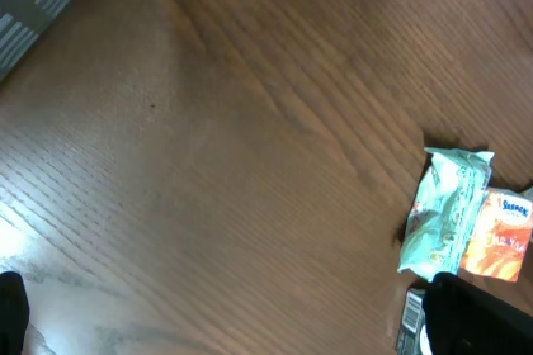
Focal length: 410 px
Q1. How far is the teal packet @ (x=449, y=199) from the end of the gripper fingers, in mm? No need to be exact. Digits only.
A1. 300

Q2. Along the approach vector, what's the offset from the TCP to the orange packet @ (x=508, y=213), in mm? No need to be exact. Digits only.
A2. 220

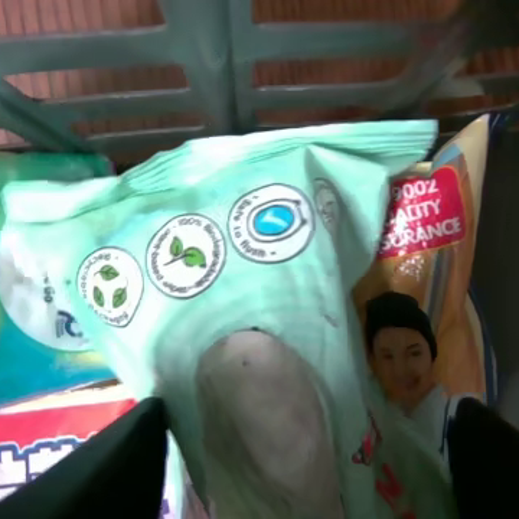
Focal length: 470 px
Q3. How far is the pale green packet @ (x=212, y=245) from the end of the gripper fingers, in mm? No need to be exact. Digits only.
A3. 42

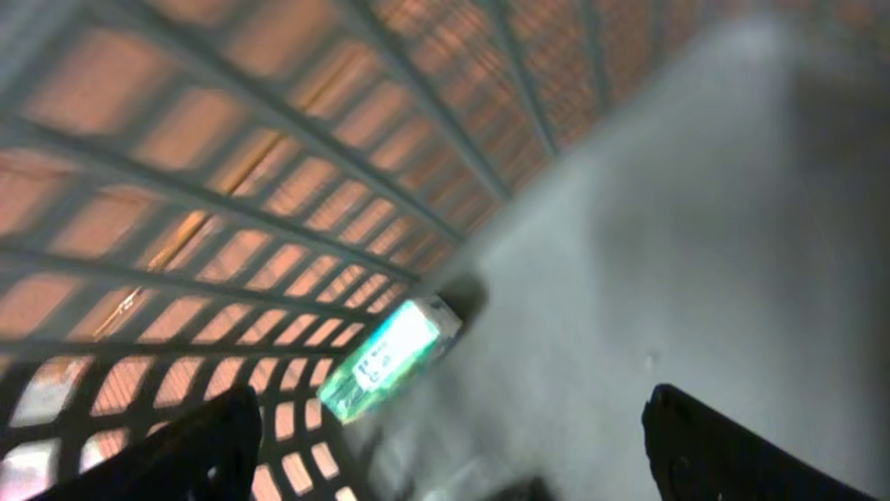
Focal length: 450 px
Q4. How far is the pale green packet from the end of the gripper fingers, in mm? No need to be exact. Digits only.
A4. 132

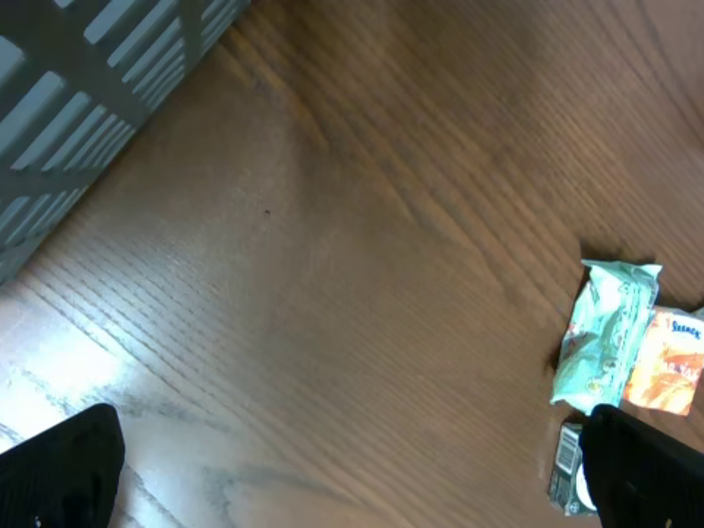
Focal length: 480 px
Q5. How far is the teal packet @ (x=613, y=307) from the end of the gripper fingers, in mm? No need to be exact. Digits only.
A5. 300

